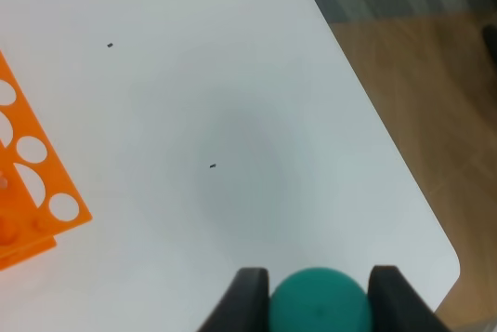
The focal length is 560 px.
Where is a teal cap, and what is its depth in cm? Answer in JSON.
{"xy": [319, 311], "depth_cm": 10.5}
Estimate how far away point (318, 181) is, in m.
0.57
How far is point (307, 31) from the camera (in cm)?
68.1
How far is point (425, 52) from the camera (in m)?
2.80
